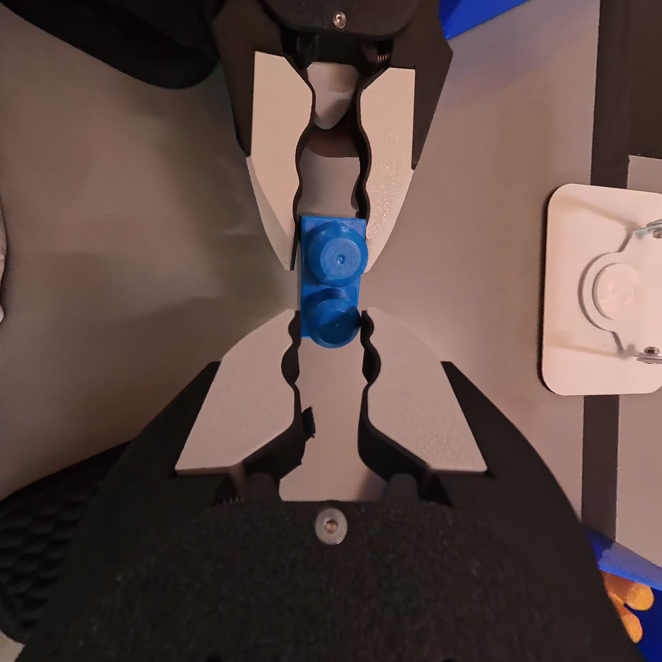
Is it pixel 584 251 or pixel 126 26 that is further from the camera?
pixel 584 251

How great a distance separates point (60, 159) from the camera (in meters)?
0.23

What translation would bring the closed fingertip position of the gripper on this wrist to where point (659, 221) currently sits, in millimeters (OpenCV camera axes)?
(337, -104, 141)

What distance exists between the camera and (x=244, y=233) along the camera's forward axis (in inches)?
9.88

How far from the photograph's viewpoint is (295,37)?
0.408 ft

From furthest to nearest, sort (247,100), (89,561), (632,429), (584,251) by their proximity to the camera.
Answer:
(632,429), (584,251), (247,100), (89,561)

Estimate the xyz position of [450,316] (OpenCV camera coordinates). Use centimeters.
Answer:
(12.2, -1.5, 28.3)

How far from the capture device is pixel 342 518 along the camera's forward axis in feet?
0.17

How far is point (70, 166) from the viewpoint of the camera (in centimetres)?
22.9

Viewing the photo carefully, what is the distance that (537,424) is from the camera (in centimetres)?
30.3

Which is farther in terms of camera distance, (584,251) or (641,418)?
(641,418)

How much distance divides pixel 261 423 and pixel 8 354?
0.29 meters

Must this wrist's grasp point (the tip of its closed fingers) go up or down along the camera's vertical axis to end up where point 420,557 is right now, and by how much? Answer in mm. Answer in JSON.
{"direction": "down", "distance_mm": 46}

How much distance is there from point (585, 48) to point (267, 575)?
510 millimetres

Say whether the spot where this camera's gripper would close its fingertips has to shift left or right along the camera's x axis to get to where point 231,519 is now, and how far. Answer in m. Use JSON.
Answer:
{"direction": "left", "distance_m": 0.018}

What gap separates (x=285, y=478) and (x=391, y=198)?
251 mm

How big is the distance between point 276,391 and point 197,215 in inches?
8.88

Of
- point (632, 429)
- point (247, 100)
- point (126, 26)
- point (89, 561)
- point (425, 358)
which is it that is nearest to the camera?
point (89, 561)

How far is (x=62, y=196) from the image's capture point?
0.23 meters

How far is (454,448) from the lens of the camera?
67mm

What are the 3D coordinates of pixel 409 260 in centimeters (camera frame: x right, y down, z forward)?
(7.8, -7.0, 27.5)

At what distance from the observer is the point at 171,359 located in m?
0.24

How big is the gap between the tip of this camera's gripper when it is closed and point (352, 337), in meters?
0.02

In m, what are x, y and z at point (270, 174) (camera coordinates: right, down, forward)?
(-0.029, -0.075, 0.132)

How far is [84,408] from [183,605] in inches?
10.66

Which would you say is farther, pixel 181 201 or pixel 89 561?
pixel 181 201

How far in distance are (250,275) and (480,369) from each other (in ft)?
0.82
